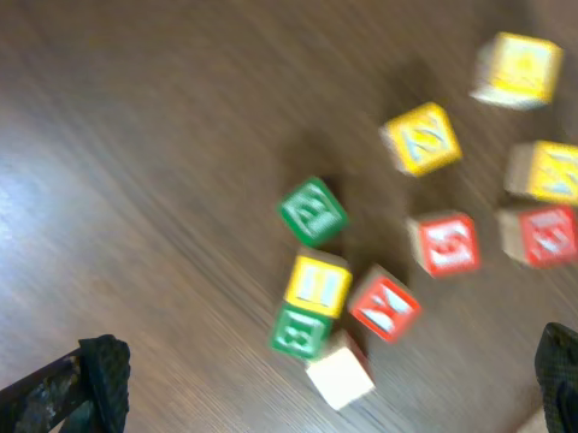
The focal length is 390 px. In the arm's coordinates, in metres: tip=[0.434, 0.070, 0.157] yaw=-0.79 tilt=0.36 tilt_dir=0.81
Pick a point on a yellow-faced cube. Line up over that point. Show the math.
Yellow-faced cube: at (418, 134)
Spot straight below the gripper: (322, 243)
Gap right in the picture ≈ 0.053 m
Gap up in the picture ≈ 0.067 m
Picture right, in the arm's axes = (cos(yaw), sin(yaw)) = (cos(-0.79), sin(-0.79)) = (0.704, -0.710)
Picture up, in the arm's axes = (-sin(yaw), cos(yaw)) = (0.710, 0.704)
Move = gap right × picture right + gap up × picture up = 0.053 × (0.704, -0.710) + 0.067 × (0.710, 0.704) = (0.085, 0.010) m
Goal = tip + move = (0.434, 0.070) + (0.085, 0.010) = (0.519, 0.080) m
Distance to move = √(0.085² + 0.010²) = 0.086 m
Lined up before the move (within 0.02 m)? 0.086 ≥ 0.02, so no
